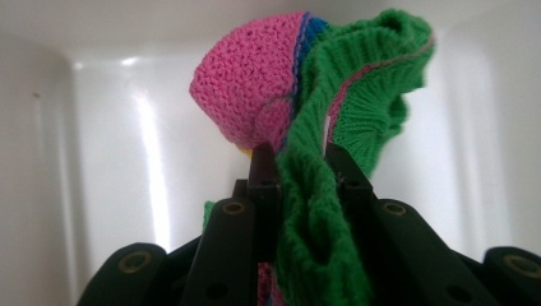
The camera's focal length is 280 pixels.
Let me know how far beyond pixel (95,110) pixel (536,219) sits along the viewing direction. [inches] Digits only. 1.1
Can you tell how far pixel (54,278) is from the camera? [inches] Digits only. 5.4
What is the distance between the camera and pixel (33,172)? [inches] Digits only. 5.2
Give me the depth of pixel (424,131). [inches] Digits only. 6.5
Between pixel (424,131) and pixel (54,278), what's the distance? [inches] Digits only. 8.4
